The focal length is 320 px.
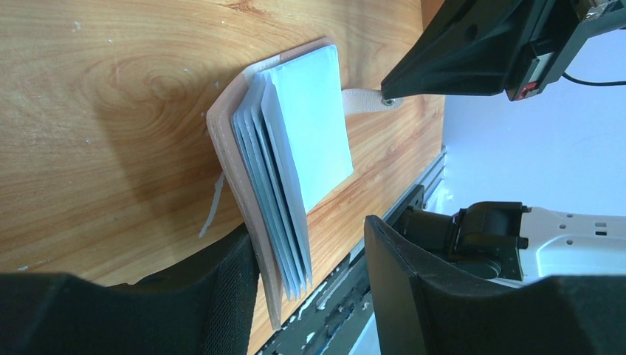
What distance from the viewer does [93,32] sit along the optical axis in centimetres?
10.2

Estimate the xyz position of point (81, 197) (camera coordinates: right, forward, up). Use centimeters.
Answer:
(-8.0, 10.6, -0.6)

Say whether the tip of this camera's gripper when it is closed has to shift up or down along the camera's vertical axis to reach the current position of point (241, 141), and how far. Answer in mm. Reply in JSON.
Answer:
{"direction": "up", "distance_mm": 32}

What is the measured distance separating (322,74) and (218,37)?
3.22 inches

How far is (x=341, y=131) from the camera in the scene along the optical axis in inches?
9.48

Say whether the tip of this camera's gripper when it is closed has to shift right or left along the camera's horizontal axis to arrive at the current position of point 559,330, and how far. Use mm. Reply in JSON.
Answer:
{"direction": "right", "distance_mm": 26}

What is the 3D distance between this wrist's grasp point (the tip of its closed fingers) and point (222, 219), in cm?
5.0

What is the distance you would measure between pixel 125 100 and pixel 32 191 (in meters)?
0.041

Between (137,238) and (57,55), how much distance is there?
0.068 meters

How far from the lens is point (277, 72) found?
0.566 ft

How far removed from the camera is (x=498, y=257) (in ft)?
1.131

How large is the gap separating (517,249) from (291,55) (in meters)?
0.301

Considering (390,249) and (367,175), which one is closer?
(390,249)

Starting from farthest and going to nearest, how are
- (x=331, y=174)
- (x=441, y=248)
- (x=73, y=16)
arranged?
(x=441, y=248) → (x=331, y=174) → (x=73, y=16)

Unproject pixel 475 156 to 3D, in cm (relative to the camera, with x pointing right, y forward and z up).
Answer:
(32.5, 65.9, 5.0)

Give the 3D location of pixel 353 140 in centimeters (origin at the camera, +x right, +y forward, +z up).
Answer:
(3.1, 28.1, 3.5)

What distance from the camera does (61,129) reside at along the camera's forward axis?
0.323 feet

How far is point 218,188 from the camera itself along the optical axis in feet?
0.517

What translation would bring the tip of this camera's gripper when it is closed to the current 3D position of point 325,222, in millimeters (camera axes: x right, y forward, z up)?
(6, 109, -16)

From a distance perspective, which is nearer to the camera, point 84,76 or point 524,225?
point 84,76

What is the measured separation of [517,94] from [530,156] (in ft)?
1.611

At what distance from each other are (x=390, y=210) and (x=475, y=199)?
0.378m

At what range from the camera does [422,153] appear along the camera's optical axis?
50.5 cm

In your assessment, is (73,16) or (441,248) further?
(441,248)

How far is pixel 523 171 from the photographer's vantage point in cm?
62.2

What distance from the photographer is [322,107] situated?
0.703 feet

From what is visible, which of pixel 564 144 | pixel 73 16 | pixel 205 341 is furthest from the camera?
pixel 564 144
